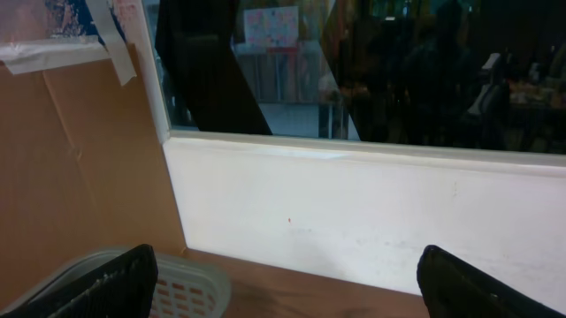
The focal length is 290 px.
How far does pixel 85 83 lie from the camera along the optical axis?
1.811 ft

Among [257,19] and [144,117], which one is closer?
[257,19]

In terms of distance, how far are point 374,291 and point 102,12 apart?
880mm

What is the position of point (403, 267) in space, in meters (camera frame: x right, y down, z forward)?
(0.286, 0.260, 0.688)

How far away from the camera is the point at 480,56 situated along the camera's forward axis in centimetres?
52.4

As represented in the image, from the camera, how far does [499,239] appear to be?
59.1 centimetres

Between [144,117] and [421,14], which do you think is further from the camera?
[144,117]

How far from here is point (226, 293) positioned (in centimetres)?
41.5

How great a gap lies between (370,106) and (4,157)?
0.653 m

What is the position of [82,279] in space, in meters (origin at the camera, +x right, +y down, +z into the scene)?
(-0.049, 0.029, 0.068)

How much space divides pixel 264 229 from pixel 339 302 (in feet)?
0.851

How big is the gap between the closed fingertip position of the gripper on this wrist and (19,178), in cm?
56.5

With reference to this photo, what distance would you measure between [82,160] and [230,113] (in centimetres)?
33.2

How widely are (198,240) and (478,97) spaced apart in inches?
31.77

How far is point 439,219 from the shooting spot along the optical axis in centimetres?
61.5

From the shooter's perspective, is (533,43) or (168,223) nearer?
(533,43)

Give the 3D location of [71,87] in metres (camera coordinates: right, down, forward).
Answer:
(-0.397, -0.135, 0.528)

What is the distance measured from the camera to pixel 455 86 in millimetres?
555

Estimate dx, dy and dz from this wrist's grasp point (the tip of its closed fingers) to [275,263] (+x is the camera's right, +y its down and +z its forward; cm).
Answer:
(-2.6, 26.2, 71.9)

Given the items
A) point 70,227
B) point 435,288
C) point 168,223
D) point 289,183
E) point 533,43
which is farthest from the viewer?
point 168,223

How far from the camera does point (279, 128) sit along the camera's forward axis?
704mm

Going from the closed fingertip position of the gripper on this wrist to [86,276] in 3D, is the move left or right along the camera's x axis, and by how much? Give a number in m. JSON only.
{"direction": "left", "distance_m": 0.048}

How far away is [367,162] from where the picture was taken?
617 millimetres

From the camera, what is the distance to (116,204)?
642 millimetres

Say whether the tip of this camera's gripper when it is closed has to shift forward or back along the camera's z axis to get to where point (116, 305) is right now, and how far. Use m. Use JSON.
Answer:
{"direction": "back", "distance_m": 0.019}

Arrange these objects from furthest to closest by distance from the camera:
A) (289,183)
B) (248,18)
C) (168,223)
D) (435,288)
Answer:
(168,223) > (289,183) > (248,18) > (435,288)

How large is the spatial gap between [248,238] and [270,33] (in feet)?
1.764
